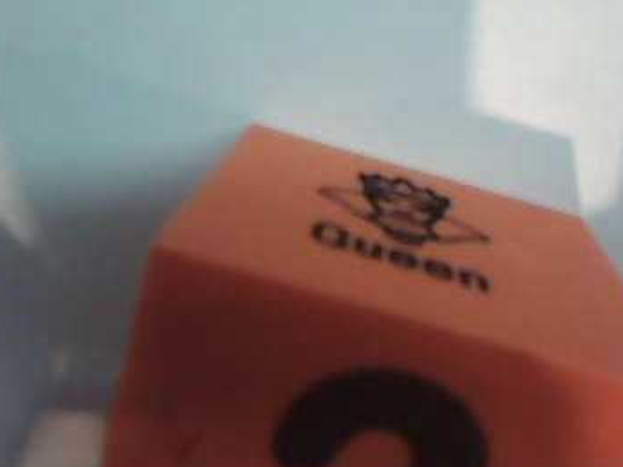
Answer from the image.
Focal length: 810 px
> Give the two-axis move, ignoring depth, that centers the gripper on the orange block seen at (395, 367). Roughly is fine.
right: 12 mm / up: 27 mm
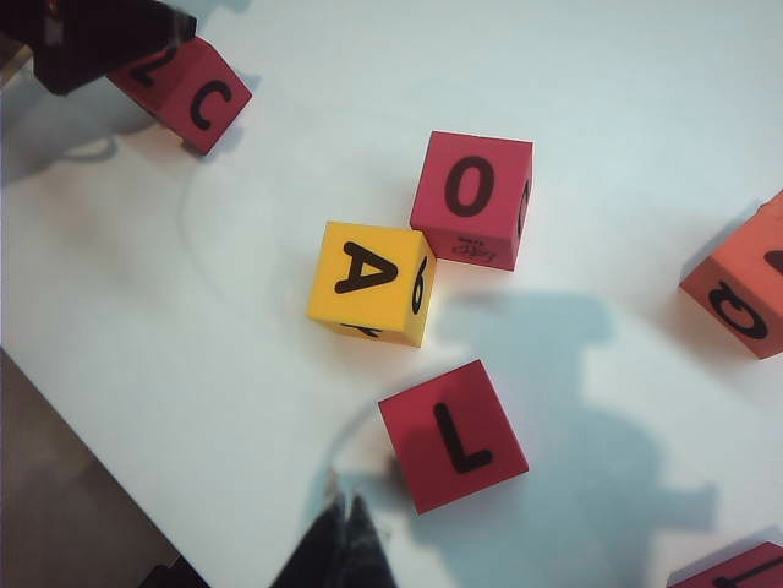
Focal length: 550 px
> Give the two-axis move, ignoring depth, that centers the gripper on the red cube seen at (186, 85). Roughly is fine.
left: 121 mm / up: 14 mm
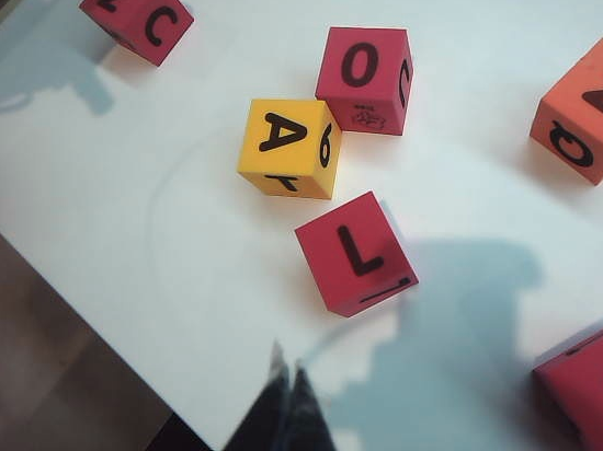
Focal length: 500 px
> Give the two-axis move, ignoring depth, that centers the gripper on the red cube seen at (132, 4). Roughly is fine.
left: 151 mm / up: 2 mm
